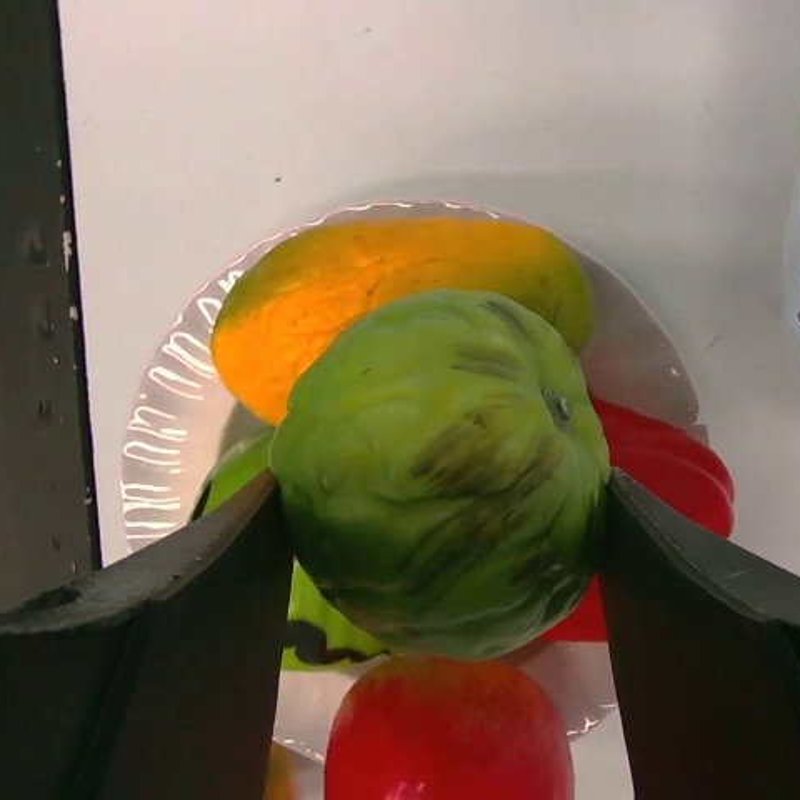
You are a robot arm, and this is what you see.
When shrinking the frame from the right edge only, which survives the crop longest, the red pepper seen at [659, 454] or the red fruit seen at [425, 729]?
the red fruit
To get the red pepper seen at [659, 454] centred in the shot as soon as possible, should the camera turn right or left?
right
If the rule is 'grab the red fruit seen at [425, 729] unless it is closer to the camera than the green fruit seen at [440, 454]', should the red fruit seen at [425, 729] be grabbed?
yes
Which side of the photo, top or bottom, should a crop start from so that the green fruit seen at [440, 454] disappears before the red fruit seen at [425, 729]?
top
